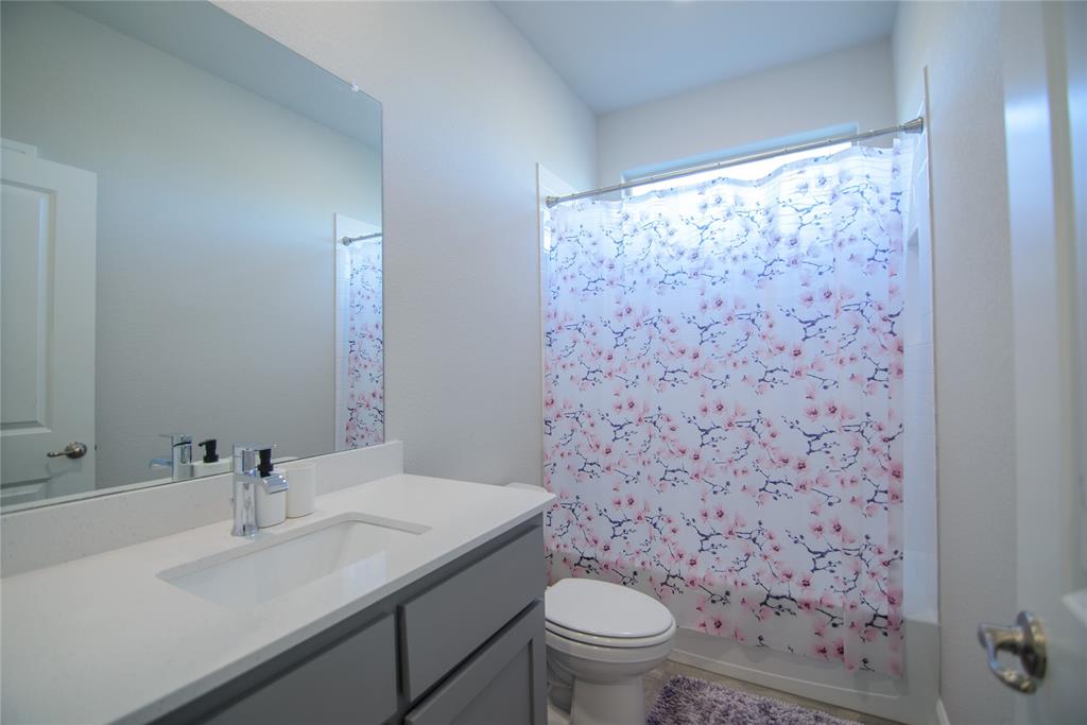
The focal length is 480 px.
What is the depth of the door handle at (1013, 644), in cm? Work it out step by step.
Edge pixels: (1007, 626), (1031, 694)
Actual span: about 7.9 cm
Span in the image = sqrt((1031 - 1007)^2 + (694 - 626)^2) = 72 px
Distance = focal length * actual span / span in the image = 480 * 7.9 / 72 = 52.7 cm
